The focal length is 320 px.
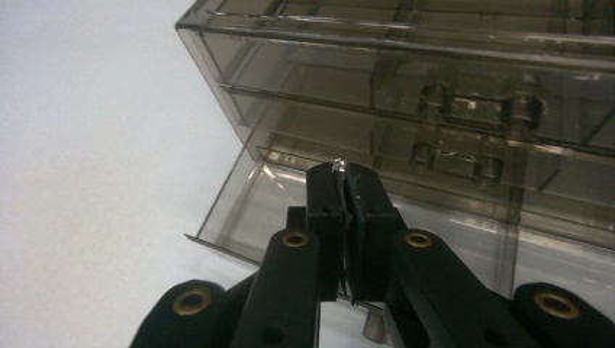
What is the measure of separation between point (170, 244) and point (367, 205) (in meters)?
0.159

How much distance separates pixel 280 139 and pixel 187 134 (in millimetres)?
87

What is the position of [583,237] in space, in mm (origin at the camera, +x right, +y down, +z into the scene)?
(135, 31, 153)

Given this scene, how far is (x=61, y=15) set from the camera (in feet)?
1.266

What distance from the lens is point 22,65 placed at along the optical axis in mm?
342

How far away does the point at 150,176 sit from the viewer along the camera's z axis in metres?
0.229

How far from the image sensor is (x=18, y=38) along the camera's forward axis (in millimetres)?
376

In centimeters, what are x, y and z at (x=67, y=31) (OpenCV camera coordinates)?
(-27.8, -16.6, 36.3)

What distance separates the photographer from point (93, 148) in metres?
0.255

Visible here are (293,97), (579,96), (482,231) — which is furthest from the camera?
(482,231)

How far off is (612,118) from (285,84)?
11.3 centimetres

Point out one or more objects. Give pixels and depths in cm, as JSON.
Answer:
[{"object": "part-open bottom drawer", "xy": [247, 210], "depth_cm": 19.9}]

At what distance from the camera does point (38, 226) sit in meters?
0.224

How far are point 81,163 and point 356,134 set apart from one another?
22.6 cm

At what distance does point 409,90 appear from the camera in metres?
0.114

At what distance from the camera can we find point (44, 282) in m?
0.200

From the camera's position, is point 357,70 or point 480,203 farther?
point 480,203

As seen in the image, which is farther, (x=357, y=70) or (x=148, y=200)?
(x=148, y=200)
